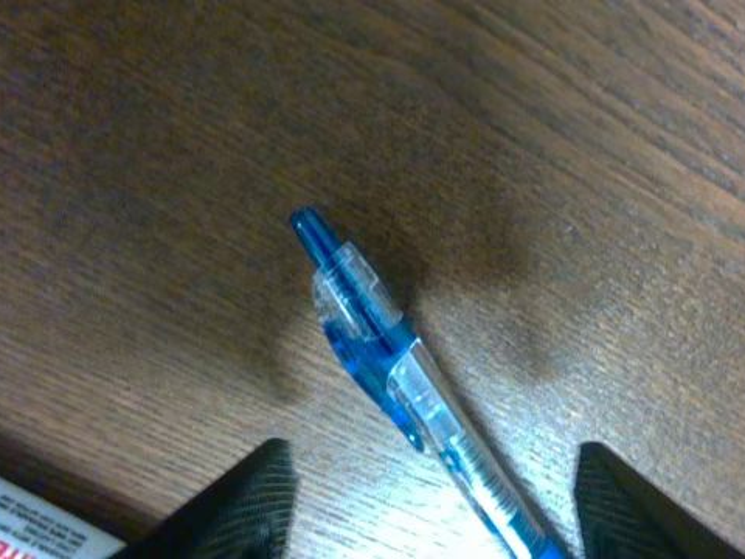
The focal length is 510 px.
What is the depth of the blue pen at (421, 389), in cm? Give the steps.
Actual size: about 1.4 cm
Edge pixels: (386, 413), (442, 376)
Size in pixels = sqrt((442 - 386)^2 + (413 - 376)^2) = 67 px
Distance from the camera = focal length * actual size / size in pixels = 510 * 1.4 / 67 = 10.7 cm
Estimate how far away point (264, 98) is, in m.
0.10
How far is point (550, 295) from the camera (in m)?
0.11
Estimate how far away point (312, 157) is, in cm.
9.8
